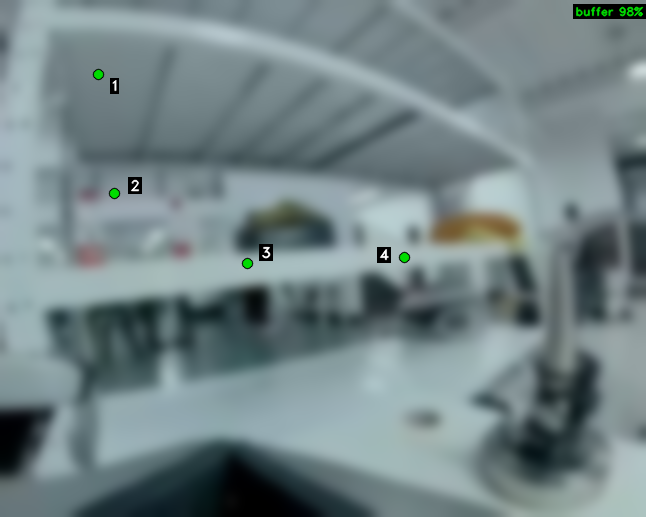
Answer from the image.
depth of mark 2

476.5 cm

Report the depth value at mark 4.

64.4 cm

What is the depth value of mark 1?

42.6 cm

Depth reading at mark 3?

41.7 cm

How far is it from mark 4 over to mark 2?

593.0 cm

